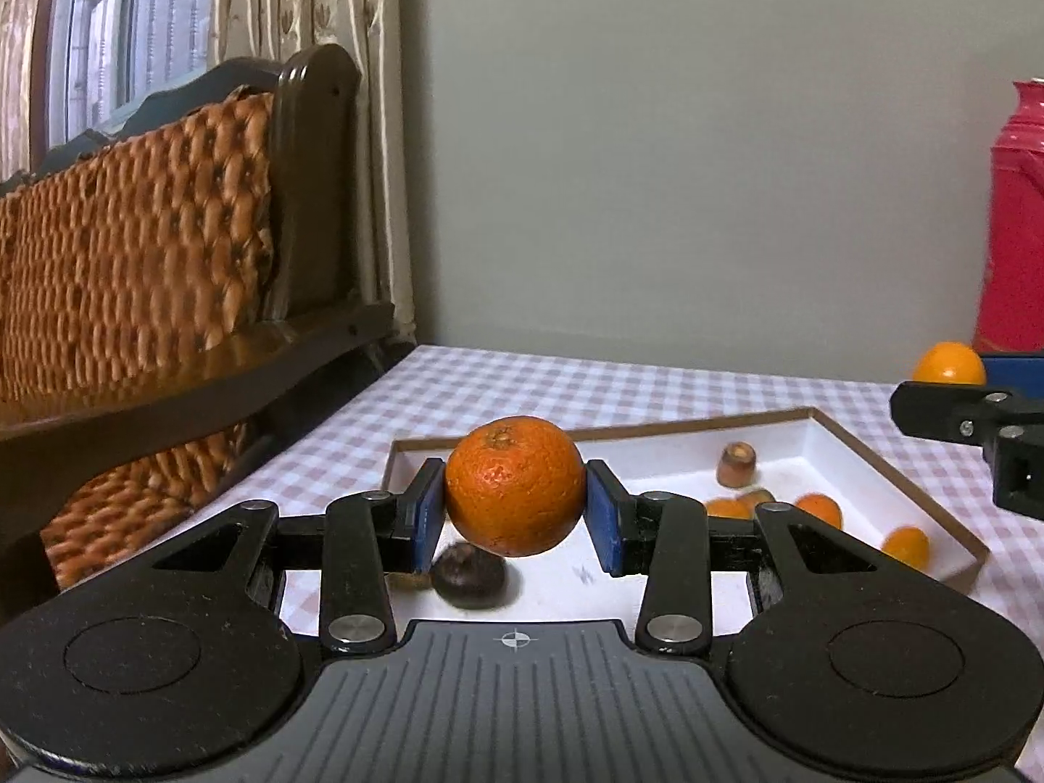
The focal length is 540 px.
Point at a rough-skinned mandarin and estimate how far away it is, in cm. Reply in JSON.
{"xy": [515, 484], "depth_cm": 13.1}
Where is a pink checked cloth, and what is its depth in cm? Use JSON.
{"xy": [662, 392], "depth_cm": 54.6}
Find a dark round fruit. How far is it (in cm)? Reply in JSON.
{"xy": [470, 575], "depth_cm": 26.4}
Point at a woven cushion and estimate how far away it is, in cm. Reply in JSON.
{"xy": [125, 233], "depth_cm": 64.5}
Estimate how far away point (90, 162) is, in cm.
71.2
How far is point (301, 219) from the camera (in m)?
0.578
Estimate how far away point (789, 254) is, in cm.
57.2
